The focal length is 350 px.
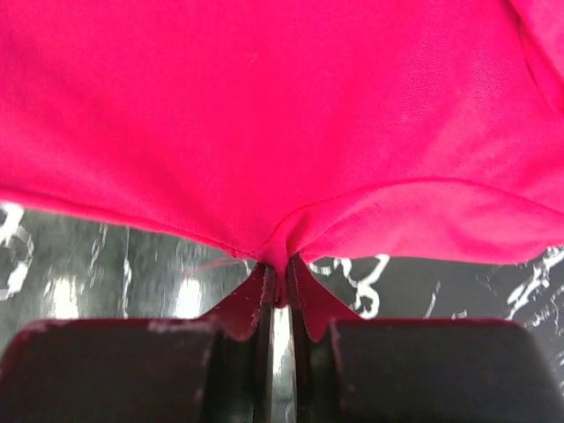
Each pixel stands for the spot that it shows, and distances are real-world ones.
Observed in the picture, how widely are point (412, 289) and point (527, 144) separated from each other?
0.098 m

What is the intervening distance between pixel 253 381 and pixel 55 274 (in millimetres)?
117

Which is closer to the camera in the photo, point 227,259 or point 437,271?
point 227,259

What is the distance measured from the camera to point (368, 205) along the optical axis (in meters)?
0.160

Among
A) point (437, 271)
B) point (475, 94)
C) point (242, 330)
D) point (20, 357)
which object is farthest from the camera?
point (437, 271)

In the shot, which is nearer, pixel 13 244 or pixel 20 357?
pixel 20 357

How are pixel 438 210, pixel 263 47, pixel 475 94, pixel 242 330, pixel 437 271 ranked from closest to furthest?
pixel 242 330
pixel 263 47
pixel 475 94
pixel 438 210
pixel 437 271

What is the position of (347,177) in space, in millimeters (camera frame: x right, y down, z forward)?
(27, -16, 149)

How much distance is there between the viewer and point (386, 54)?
0.127 m

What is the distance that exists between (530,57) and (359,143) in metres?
0.077

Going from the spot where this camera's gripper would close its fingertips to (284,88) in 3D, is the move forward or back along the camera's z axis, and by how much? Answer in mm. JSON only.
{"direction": "back", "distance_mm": 22}

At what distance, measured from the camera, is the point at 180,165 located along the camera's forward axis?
13.3 cm

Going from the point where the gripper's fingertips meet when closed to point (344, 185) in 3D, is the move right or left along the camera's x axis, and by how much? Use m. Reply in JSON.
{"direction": "right", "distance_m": 0.027}

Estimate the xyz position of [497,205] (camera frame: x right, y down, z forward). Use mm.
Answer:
(105, -5, 169)

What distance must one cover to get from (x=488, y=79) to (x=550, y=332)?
0.774ft

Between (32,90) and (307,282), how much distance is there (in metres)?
0.109

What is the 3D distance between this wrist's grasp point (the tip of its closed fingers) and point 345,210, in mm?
37

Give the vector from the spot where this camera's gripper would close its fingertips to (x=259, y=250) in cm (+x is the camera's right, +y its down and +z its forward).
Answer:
(-1.0, -0.4, 0.5)

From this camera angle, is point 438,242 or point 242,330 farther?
point 438,242

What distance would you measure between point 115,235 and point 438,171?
0.479 ft

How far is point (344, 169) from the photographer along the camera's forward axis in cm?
14.6

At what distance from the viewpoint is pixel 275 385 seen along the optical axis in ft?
0.741

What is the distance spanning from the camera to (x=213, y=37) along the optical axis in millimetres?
116

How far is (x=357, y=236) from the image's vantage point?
0.164 m

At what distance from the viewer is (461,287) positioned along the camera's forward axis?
0.713ft

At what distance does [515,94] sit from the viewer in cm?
14.6

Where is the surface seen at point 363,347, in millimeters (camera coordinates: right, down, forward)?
(8, 14, 36)
